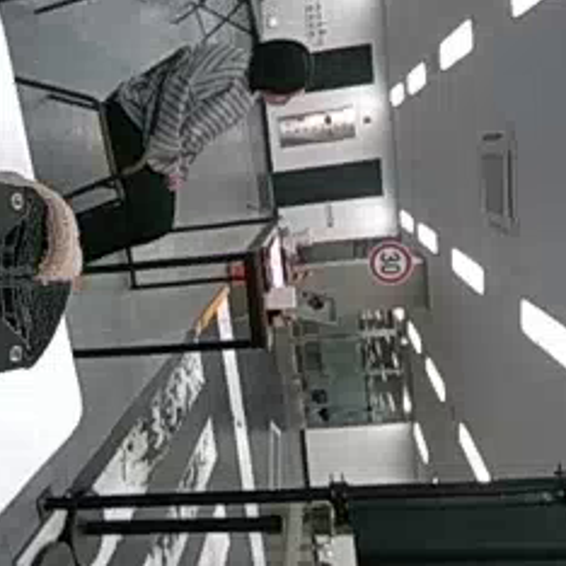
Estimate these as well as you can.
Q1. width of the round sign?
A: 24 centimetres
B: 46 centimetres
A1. B: 46 centimetres

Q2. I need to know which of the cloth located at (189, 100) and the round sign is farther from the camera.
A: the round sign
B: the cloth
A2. A: the round sign

